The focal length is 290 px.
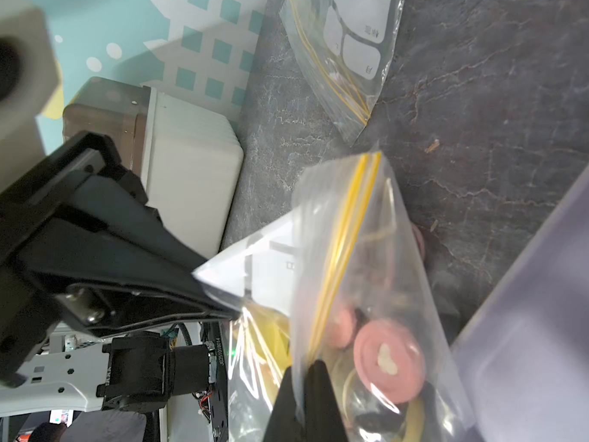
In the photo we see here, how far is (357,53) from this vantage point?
0.589 feet

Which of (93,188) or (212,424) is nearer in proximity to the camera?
(93,188)

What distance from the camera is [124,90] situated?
437mm

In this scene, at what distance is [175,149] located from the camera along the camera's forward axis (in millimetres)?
390

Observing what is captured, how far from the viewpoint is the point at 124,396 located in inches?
13.75

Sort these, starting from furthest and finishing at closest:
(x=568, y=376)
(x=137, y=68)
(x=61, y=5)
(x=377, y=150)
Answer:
(x=137, y=68), (x=61, y=5), (x=377, y=150), (x=568, y=376)

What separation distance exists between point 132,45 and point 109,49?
3.4cm

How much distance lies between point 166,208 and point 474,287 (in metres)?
0.400

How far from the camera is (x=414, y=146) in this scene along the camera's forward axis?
16.3 centimetres

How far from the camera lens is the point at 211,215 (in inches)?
18.23

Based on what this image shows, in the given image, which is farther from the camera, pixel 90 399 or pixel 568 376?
pixel 90 399

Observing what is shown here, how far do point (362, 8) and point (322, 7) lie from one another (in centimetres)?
5.9

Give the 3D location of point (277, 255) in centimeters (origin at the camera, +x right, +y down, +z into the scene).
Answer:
(-0.7, 1.3, 11.5)

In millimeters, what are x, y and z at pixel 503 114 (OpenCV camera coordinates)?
(90, -43, 123)

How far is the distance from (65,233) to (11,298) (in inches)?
1.09

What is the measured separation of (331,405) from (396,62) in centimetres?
18.4

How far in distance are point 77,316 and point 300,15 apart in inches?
10.05

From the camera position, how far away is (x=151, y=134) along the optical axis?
1.208 ft

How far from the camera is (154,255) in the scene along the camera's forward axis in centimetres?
12.2

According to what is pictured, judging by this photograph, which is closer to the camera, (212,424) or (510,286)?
(510,286)

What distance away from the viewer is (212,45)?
50.6 centimetres

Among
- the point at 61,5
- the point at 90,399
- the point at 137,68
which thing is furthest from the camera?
the point at 137,68

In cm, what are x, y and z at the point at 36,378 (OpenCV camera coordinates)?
(-28.4, 16.2, 32.3)
